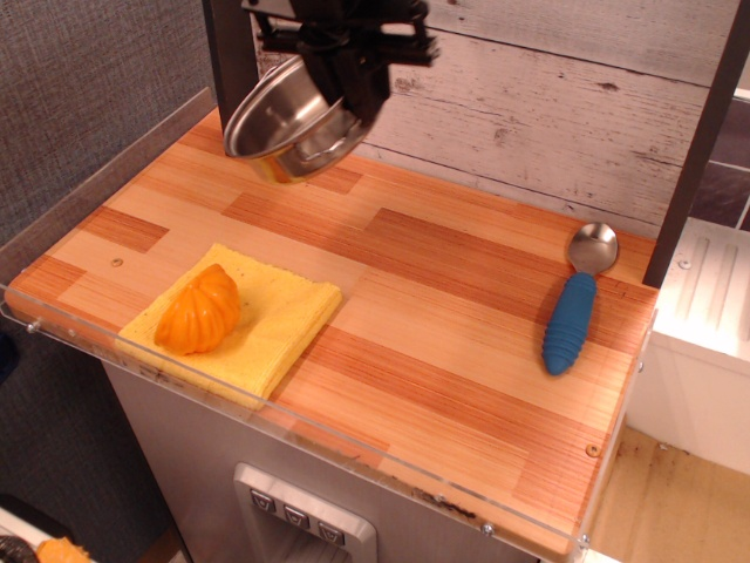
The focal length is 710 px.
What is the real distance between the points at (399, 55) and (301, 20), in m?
0.049
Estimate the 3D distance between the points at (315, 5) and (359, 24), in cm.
2.2
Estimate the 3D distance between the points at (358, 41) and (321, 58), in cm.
2.3
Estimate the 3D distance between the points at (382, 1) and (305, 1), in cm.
3.6
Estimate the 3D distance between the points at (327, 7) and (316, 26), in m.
0.012
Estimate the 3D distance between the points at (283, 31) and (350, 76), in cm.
4.9
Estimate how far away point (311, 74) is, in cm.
36.8
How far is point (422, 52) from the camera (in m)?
0.332
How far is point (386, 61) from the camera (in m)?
0.349
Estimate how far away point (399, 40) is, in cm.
34.1
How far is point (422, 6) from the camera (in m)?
0.320
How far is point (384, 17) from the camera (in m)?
0.324
